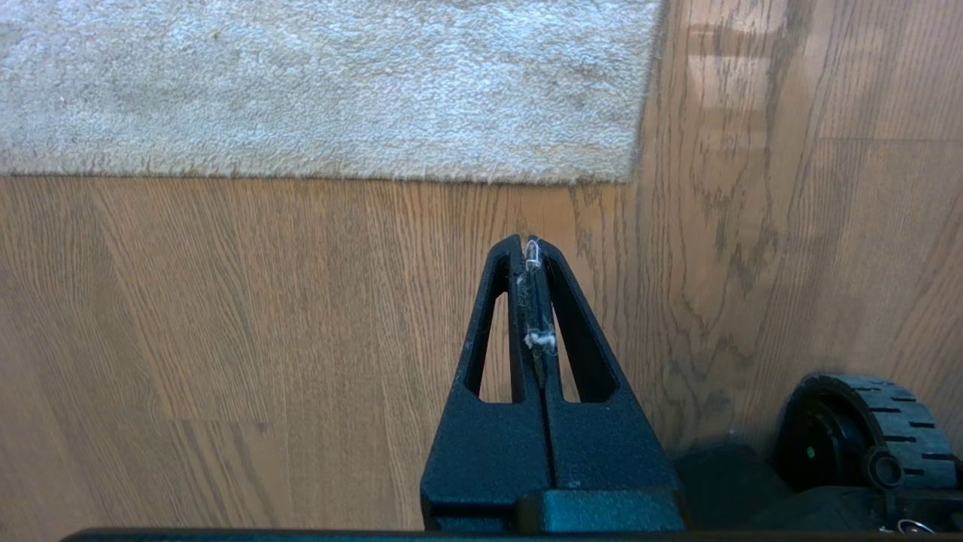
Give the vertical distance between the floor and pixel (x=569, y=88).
It's 2 centimeters up.
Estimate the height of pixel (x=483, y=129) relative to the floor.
Its height is 2 centimeters.
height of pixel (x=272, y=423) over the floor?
Its height is 0 centimeters.
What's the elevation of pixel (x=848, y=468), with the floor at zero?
Its height is 10 centimeters.
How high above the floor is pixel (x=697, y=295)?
It's 0 centimeters up.
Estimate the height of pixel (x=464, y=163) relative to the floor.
It's 3 centimeters up.
